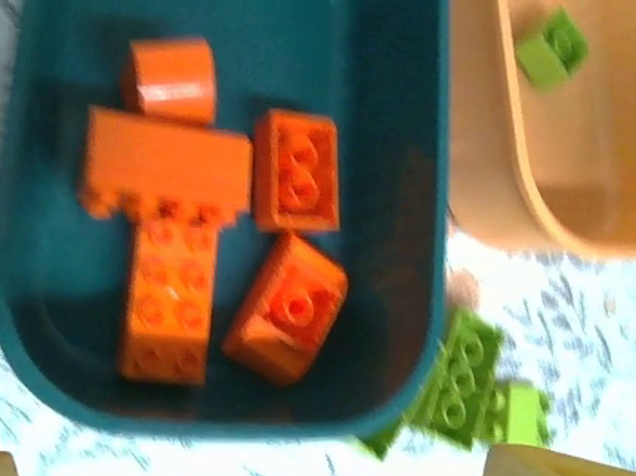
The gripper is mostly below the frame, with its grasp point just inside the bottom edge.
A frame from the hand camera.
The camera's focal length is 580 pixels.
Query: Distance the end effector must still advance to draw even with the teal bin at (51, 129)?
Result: Approx. 0.166 metres
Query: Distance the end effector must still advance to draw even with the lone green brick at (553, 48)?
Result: Approx. 0.278 metres
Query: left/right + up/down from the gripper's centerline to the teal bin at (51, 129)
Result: Left 0.080 metres, up 0.018 metres
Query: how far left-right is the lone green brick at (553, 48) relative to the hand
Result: Right 0.176 metres
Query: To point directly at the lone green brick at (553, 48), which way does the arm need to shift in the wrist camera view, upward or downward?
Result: Up
